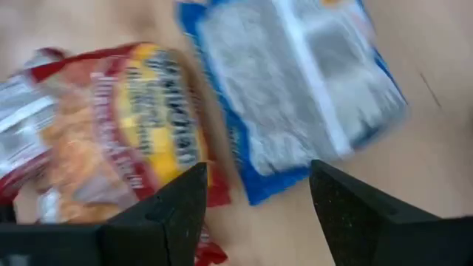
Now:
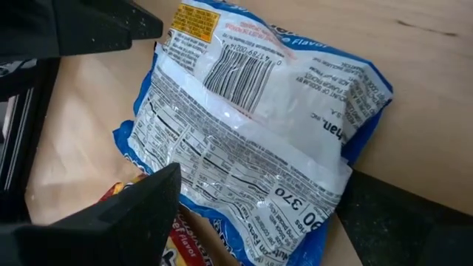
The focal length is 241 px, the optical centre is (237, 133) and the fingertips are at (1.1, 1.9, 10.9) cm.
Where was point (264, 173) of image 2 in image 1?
[300, 119]
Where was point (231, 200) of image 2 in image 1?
[259, 120]
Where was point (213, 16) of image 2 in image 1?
out of view
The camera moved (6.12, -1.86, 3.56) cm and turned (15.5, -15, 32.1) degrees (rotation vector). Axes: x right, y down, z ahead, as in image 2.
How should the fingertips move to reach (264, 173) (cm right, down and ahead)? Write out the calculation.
Match in image 1: (300, 119)
Lens distortion: small
Without the rotation = (300, 119) rotated by (-15.5, 15, -32.1) degrees = (370, 130)
Shift in x = 370 - 264 = 106 px
Pixels from centre = 370 - 237 = 133 px
Depth = (focal length * move right - pixels from centre * move ahead) / shift = (241 * 6.12 - 133 * 3.56) / 106 = (1474.92 - 473.48) / 106 = 1001.44 / 106 = 9.4 cm
Right of the camera = (x - centre x) * depth / focal length = (264 - 237) * 9.4 / 241 = 1.1 cm
Down from the camera = (y - centre y) * depth / focal length = (173 - 133) * 9.4 / 241 = 1.6 cm
From the fingertips = (right, down, depth) - fingertips = (1.1, 1.6, 9.4) - (1.1, 1.9, 10.9) = (0.0, -0.3, -1.5) cm
Is that point where the fingertips would close? yes
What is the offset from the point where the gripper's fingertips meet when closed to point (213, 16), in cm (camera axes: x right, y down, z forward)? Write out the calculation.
Match in image 1: out of view, so can't triangulate
Depth by eye ~ 10.5 cm
Right of the camera = (x - centre x) * depth / focal length = (213 - 237) * 10.5 / 241 = -1.0 cm
Down from the camera = (y - centre y) * depth / focal length = (16 - 133) * 10.5 / 241 = -5.1 cm
From the fingertips = (right, down, depth) - fingertips = (-1.0, -5.1, 10.5) - (1.1, 1.9, 10.9) = (-2.1, -7.0, -0.4) cm
Is that point where the fingertips would close? no
